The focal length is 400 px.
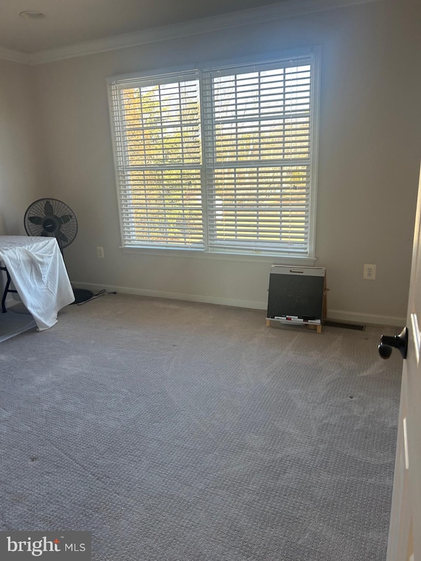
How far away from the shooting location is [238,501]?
63.1 inches

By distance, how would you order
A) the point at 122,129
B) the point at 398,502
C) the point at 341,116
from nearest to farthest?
the point at 398,502, the point at 341,116, the point at 122,129

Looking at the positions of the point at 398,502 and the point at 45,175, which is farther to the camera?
the point at 45,175

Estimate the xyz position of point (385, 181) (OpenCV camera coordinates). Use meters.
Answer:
(1.30, -0.73, 3.00)

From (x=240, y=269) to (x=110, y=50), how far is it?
92.0 inches

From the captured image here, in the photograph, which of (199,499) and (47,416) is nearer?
(199,499)

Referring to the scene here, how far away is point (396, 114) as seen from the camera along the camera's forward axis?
2.87m

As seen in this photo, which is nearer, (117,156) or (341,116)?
(341,116)

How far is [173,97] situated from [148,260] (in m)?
1.54

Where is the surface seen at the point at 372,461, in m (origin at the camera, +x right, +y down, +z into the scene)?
(0.72, 0.80, 1.79)

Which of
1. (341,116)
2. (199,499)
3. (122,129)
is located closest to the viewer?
(199,499)

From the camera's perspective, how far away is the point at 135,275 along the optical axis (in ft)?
13.9

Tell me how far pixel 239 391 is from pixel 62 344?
4.92 ft

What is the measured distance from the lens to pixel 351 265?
3.25 m

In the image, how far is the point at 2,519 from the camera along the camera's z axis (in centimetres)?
154

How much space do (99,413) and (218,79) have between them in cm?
274

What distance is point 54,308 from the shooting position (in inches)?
138

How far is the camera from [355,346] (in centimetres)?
289

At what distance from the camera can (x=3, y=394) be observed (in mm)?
2418

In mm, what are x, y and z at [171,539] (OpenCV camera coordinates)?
(-140, 925, 1444)

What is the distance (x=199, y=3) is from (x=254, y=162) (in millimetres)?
1196

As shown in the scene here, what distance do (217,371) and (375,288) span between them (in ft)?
4.89

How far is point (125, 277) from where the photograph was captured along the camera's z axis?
4293 millimetres
